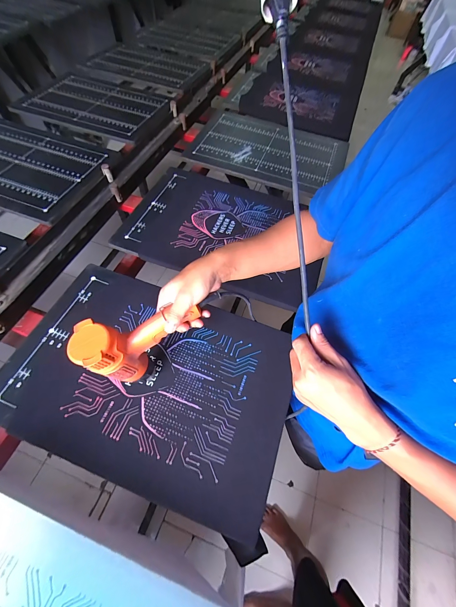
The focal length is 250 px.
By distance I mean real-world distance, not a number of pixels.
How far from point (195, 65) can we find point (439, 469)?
1.91m

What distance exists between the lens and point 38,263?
682mm

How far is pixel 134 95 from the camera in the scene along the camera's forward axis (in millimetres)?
1200

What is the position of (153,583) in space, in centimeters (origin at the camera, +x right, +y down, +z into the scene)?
(-11.8, 44.2, 39.4)

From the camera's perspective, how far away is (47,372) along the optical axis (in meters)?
0.54

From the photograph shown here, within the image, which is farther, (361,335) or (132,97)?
(132,97)

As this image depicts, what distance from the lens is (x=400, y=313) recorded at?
259 mm

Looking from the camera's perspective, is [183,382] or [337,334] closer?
[337,334]

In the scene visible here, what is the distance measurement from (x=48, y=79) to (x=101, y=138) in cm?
165.1

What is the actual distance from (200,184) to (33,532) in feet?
3.16

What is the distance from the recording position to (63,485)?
989mm

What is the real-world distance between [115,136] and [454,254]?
1.24 metres

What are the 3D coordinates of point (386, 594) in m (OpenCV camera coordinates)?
(0.686, 1.261, 1.080)

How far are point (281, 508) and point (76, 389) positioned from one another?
45.25 inches

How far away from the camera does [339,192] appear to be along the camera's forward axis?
354 millimetres

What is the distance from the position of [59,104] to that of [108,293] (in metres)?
1.10

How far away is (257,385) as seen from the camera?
548mm

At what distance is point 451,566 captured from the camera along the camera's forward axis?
114.5 cm

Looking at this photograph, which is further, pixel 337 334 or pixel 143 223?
pixel 143 223

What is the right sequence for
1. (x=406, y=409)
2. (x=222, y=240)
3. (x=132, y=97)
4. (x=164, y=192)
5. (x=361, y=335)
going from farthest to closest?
(x=132, y=97) → (x=164, y=192) → (x=222, y=240) → (x=361, y=335) → (x=406, y=409)

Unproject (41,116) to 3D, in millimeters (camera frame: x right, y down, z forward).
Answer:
(-799, -804, 1070)

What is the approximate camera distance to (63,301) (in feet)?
2.07

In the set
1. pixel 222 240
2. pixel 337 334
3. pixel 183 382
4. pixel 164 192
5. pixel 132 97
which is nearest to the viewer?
pixel 337 334
